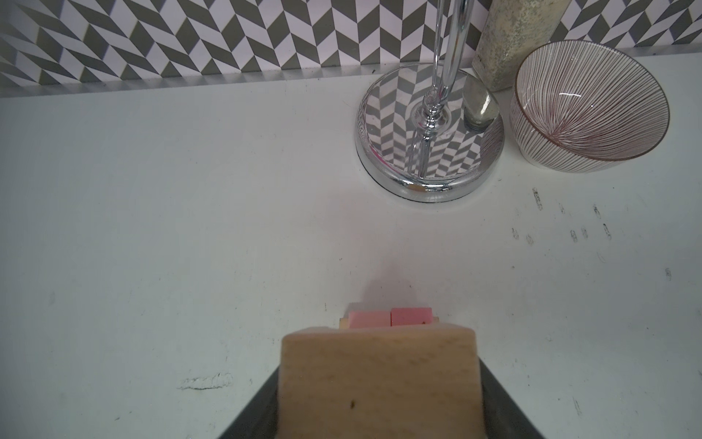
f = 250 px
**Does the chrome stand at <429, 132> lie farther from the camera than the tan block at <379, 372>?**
Yes

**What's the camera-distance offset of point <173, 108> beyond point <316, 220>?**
About 56 mm

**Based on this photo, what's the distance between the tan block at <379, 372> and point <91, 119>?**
About 420 mm

